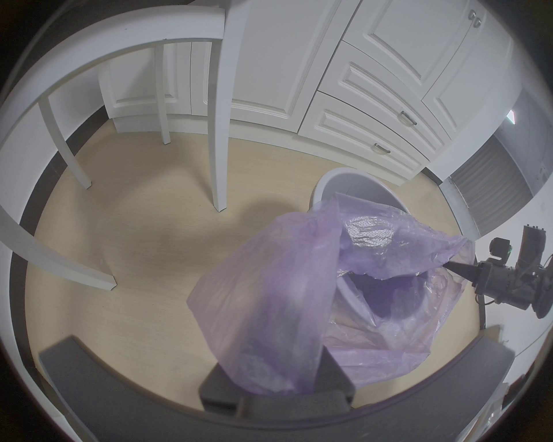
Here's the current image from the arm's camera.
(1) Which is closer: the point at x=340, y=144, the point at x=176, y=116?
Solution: the point at x=176, y=116
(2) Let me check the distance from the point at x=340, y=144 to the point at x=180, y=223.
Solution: around 25.6 inches
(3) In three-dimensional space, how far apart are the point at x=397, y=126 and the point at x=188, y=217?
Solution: around 32.6 inches
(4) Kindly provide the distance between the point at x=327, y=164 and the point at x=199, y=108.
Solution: around 22.1 inches
